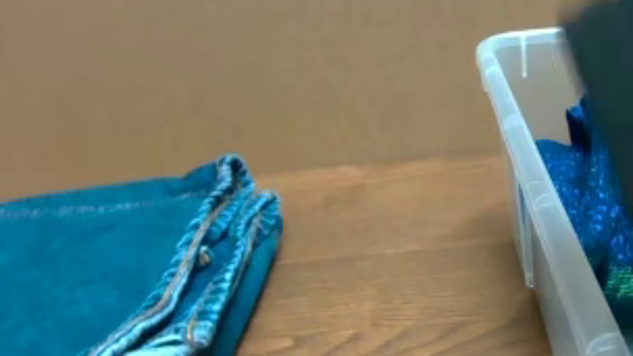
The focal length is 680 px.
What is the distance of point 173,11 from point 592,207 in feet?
1.318

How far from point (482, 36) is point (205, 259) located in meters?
0.316

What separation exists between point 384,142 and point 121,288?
297 millimetres

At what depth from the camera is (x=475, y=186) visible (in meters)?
0.550

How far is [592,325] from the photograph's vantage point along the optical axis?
0.160 meters

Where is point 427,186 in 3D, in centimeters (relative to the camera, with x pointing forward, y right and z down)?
(56.6, 9.4, 0.7)

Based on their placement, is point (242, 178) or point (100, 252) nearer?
point (100, 252)

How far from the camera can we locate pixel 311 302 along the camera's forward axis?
43.8cm

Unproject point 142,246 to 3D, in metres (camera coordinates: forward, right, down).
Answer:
(0.452, -0.110, 0.045)

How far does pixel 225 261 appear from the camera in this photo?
40.8cm

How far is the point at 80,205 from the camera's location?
535mm

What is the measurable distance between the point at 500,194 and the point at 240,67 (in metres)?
0.253

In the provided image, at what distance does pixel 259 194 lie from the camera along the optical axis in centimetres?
50.6

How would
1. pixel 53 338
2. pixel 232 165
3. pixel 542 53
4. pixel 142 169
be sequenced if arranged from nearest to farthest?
pixel 53 338 < pixel 542 53 < pixel 232 165 < pixel 142 169

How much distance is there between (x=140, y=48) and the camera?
62.4cm

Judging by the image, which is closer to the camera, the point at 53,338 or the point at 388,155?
the point at 53,338

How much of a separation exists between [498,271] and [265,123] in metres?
0.286

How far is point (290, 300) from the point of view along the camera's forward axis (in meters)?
0.443

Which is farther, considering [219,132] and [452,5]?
[219,132]

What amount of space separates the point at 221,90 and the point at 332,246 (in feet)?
0.665

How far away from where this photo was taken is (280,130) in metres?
0.637

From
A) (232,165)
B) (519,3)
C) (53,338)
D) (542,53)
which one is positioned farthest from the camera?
(519,3)

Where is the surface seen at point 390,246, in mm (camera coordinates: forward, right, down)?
(485, 54, 50)
